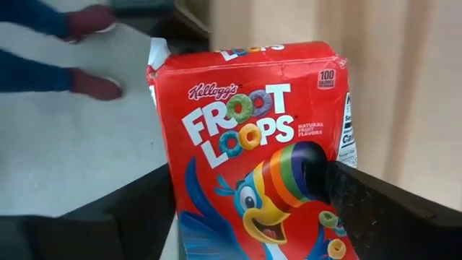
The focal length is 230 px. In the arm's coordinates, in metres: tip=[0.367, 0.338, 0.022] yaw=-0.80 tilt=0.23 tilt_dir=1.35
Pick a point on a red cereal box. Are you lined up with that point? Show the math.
Red cereal box: at (263, 144)
Going straight down, the gripper lands at: (257, 172)
Gap right in the image ≈ 0.003 m
Gap up in the image ≈ 0.017 m
Image right, in the arm's axes = (cos(yaw), sin(yaw)) = (cos(-0.80), sin(-0.80)) = (0.697, -0.717)
Image up, in the arm's axes = (-sin(yaw), cos(yaw)) = (0.717, 0.697)
Move = gap right × image right + gap up × image up = 0.003 × (0.697, -0.717) + 0.017 × (0.717, 0.697) = (0.014, 0.010) m
Target = tip + move = (0.367, 0.338) + (0.014, 0.010) = (0.381, 0.348) m
Distance to move = √(0.014² + 0.010²) = 0.017 m
Lined up (within 0.02 m)? 0.017 < 0.02, so yes
